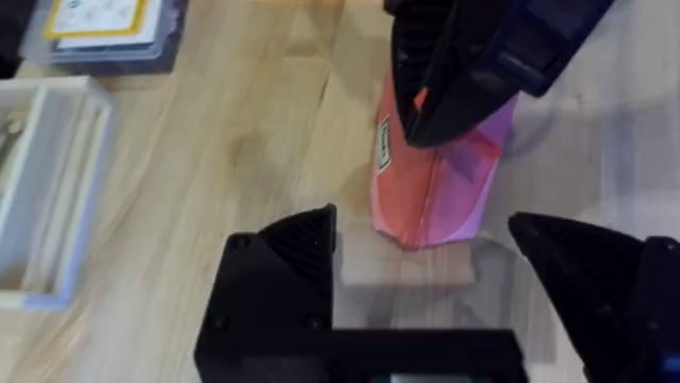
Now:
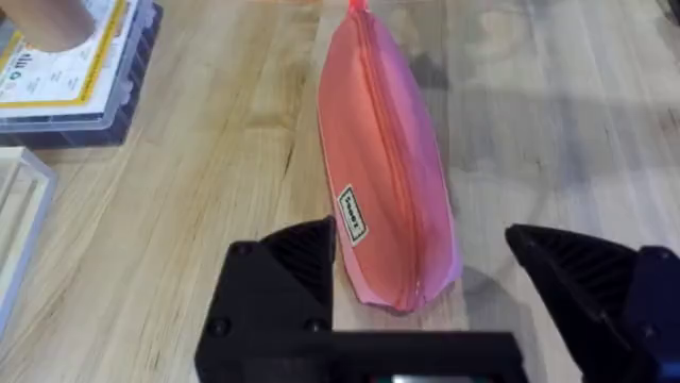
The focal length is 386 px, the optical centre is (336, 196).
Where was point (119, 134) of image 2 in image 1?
[168, 62]
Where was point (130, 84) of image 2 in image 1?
[176, 12]
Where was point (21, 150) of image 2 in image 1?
[86, 80]
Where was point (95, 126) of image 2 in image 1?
[146, 55]
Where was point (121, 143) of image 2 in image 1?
[170, 70]
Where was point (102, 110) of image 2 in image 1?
[152, 39]
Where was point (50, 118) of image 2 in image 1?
[107, 48]
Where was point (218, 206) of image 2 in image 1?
[257, 135]
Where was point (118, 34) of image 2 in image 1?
out of view
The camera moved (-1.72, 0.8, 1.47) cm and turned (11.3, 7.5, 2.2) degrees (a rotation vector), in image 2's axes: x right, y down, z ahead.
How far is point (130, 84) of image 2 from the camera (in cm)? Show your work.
In image 1: (176, 12)
Lens distortion: small
Corrected for the turn = (176, 12) rotated by (-11.3, -7.5, -2.2) degrees = (121, 97)
Disparity in y = 97 - 84 = 13 px
Pixels from centre = 97 - 196 = -99 px
Depth = (focal length * move down - pixels from centre * move ahead) / disparity = (386 * 0.8 - (-99) * 1.47) / 13 = (308.8 - (-145.53)) / 13 = 454.33 / 13 = 34.9 cm
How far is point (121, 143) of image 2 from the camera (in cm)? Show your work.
In image 1: (170, 70)
Lens distortion: small
Corrected for the turn = (170, 70) rotated by (-11.3, -7.5, -2.2) degrees = (112, 152)
Disparity in x = 112 - 121 = -9 px, too small to triangulate
Depth by eye: about 34.4 cm
